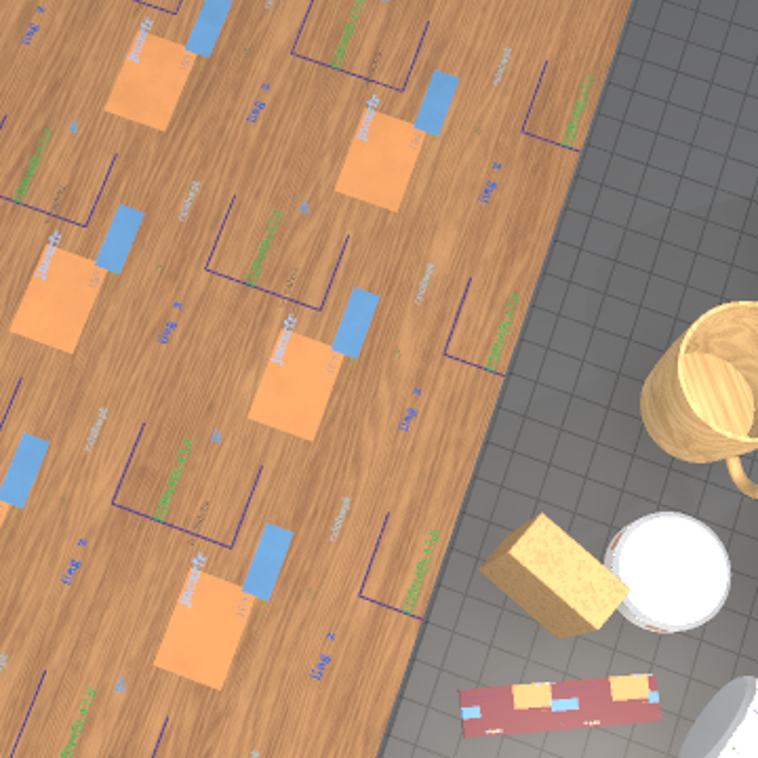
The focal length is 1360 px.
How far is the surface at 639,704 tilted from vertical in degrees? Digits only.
90
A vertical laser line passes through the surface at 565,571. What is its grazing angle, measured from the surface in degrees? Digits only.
90
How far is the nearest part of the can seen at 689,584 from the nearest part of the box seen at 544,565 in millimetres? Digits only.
16
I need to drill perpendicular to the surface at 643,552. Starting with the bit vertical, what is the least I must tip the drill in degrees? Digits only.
0
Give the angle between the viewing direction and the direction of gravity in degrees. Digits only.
14
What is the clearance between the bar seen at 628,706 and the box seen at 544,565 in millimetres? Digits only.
30
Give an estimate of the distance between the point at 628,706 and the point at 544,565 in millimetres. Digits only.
167
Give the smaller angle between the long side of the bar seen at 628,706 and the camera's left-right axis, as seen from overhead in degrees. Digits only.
6
